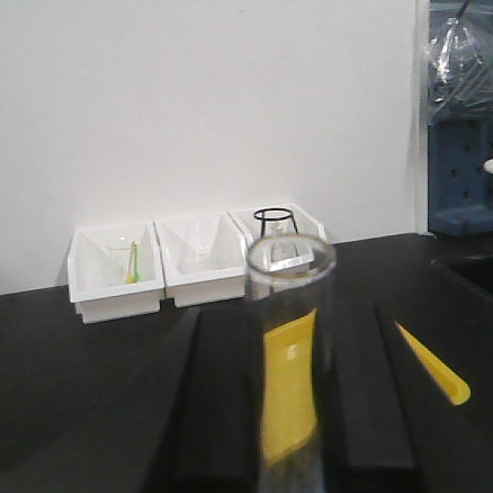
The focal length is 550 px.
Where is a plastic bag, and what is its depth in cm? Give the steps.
Pixel: (460, 47)
Edge pixels: (460, 118), (465, 10)
Size in the image = sqrt((465 - 460)**2 + (118 - 10)**2) = 108 px
Real size ~ 23.9 cm
Distance from the camera = focal length * real size / size in the image = 550 * 23.9 / 108 = 121.7 cm
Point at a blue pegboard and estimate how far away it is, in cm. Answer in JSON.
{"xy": [473, 202], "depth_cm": 136.9}
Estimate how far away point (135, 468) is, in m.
0.07
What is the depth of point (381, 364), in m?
0.09
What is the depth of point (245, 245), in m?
1.02
